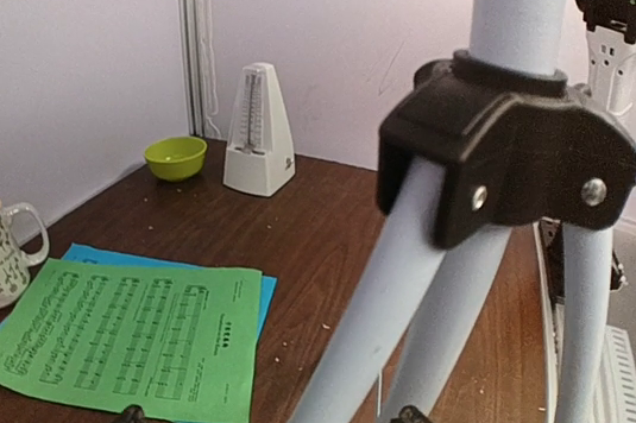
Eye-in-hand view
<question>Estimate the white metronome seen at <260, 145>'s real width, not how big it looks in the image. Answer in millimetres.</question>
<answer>Looks like 95 mm.</answer>
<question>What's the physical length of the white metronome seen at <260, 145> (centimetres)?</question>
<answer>Best guess, 20.4 cm.</answer>
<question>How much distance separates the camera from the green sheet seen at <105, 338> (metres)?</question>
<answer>It's 0.393 m away.</answer>
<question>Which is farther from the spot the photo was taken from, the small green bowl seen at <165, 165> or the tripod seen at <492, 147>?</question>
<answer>The small green bowl is the more distant one.</answer>
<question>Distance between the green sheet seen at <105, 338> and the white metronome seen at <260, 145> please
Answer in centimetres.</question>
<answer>Roughly 36.8 cm in a straight line.</answer>
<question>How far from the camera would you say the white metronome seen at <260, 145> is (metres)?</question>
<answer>0.616 m or so.</answer>
